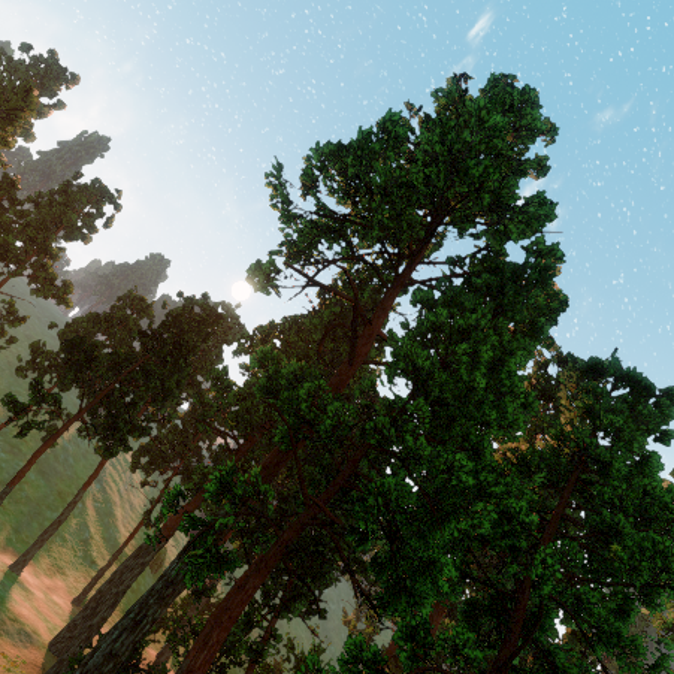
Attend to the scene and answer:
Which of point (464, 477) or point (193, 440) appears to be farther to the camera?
point (193, 440)

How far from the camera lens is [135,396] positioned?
35733mm

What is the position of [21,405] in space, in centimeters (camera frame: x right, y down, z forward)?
(-2095, 447, 3110)

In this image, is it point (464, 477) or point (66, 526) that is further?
point (66, 526)

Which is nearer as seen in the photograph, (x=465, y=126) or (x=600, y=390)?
(x=600, y=390)

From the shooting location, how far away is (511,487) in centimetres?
1826

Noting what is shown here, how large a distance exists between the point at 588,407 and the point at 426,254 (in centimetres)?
1896

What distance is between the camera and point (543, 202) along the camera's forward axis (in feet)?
80.0

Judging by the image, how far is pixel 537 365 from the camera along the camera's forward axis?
46.4 metres

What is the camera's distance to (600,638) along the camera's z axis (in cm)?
1790

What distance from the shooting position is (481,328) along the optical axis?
71.6 feet

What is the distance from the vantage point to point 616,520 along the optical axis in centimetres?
1858

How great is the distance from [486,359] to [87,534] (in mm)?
56597

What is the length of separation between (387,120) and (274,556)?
20.7 meters

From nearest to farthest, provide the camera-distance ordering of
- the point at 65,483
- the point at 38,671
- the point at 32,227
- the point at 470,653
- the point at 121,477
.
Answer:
1. the point at 470,653
2. the point at 38,671
3. the point at 32,227
4. the point at 65,483
5. the point at 121,477

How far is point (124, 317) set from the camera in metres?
45.3

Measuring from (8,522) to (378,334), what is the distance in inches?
1657

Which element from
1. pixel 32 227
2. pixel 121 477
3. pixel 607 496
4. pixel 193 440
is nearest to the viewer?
pixel 607 496

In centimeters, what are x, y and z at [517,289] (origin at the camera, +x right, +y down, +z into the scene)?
(869, -239, 2340)

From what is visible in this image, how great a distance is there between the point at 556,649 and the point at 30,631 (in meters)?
32.1

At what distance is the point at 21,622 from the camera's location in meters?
31.3

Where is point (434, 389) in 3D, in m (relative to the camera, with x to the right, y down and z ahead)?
(3.70, 1.94, 18.71)

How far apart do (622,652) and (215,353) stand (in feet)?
135
